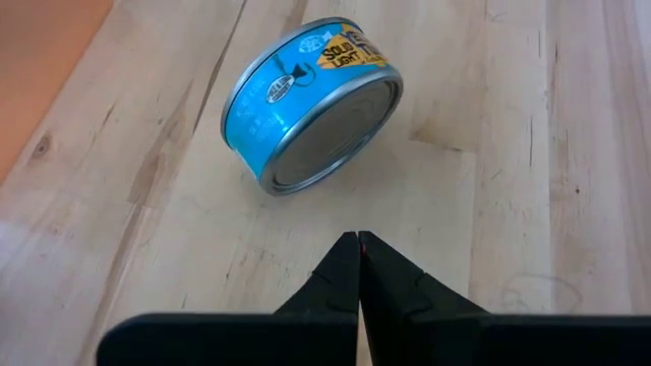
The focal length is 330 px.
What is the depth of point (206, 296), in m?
0.171
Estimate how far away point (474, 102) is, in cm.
21.9
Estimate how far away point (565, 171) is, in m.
0.205
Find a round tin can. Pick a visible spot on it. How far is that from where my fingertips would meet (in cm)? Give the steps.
Where the fingertips would meet: pixel (358, 243), depth ≈ 11.0 cm
Round tin can: pixel (312, 100), depth ≈ 11.9 cm
Ahead = object depth - fingertip depth = 11.9 - 11.0 = 0.9 cm
Right of the fingertips ≈ -1.6 cm
Down from the fingertips ≈ -5.0 cm
Total distance = √(ahead² + right² + down²) = √(0.9² + (-1.6)² + (-5.0)²) = 5.3 cm
